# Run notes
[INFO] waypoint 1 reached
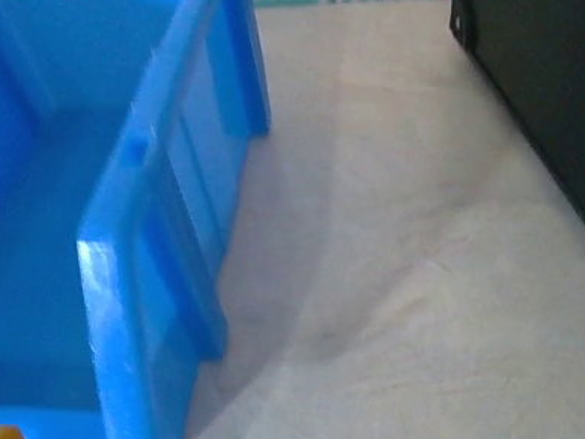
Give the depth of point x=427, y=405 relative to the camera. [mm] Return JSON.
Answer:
{"value_mm": 220}
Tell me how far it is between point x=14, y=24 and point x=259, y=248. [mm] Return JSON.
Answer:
{"value_mm": 184}
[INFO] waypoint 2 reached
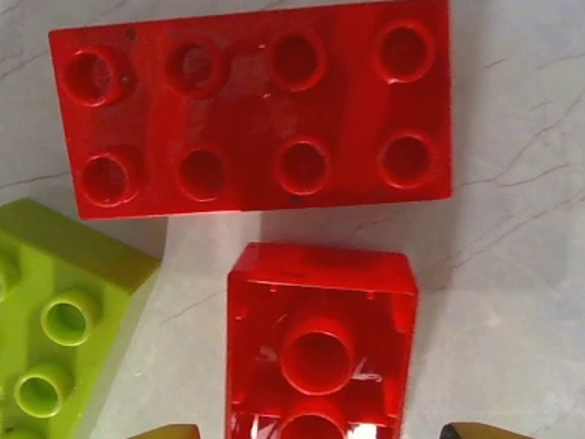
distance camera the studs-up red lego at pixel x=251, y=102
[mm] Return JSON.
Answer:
{"value_mm": 93}
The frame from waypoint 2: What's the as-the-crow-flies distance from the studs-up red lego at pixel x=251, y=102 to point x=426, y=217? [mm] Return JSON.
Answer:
{"value_mm": 44}
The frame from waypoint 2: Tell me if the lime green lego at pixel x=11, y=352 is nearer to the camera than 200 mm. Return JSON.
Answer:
{"value": true}
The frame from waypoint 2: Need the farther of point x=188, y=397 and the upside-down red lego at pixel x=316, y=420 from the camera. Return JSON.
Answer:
{"value": "point x=188, y=397"}
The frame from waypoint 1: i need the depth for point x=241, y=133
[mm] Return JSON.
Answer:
{"value_mm": 310}
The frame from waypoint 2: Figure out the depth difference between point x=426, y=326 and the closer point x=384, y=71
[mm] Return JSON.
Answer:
{"value_mm": 33}
